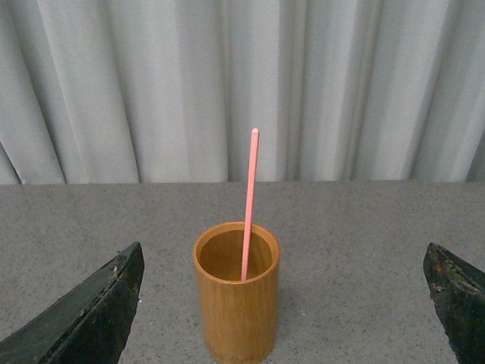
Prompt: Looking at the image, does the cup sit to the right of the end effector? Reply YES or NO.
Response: NO

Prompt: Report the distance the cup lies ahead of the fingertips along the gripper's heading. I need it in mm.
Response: 123 mm more.

